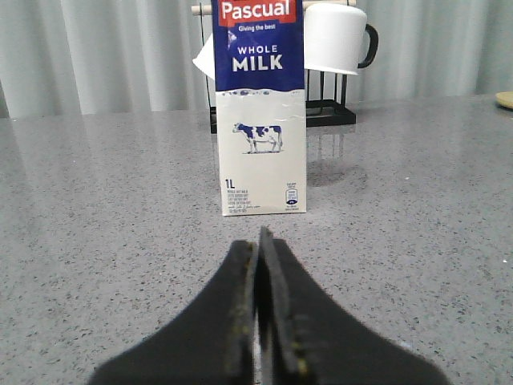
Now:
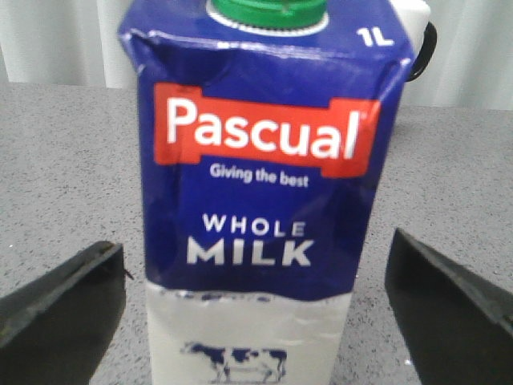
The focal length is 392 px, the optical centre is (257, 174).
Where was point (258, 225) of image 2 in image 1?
[259, 49]
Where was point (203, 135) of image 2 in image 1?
[235, 15]
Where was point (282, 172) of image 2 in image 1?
[265, 24]
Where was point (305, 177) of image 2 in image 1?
[273, 24]
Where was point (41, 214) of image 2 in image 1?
[130, 161]
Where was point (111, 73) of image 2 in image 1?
[155, 100]
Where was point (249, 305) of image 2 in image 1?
[260, 97]
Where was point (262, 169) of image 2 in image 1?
[257, 25]
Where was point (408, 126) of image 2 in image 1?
[376, 109]
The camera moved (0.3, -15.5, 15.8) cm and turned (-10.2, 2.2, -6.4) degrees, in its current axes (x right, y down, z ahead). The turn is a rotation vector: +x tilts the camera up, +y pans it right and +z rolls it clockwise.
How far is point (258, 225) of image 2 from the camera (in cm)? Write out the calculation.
Match in image 1: (259, 49)
Lens distortion: small
Corrected for the turn = (259, 49) rotated by (10.2, -2.2, 6.4) degrees = (263, -33)
Parallax in y = -33 - 225 = -258 px
Pixels from centre = -33 - 174 = -207 px
Depth = (focal length * move down - pixels from centre * move ahead) / parallax = (392 * (-15.5) - (-207) * 15.8) / (-258) = (-6076 - (-3270.6)) / (-258) = -2805.4 / (-258) = 10.9 cm
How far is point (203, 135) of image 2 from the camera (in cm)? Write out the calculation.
Match in image 1: (235, 15)
Lens distortion: small
Corrected for the turn = (235, 15) rotated by (10.2, -2.2, 6.4) degrees = (241, -77)
Parallax in y = -77 - 135 = -212 px
Pixels from centre = -77 - 174 = -251 px
Depth = (focal length * move down - pixels from centre * move ahead) / parallax = (392 * (-15.5) - (-251) * 15.8) / (-212) = (-6076 - (-3965.8)) / (-212) = -2110.2 / (-212) = 10.0 cm
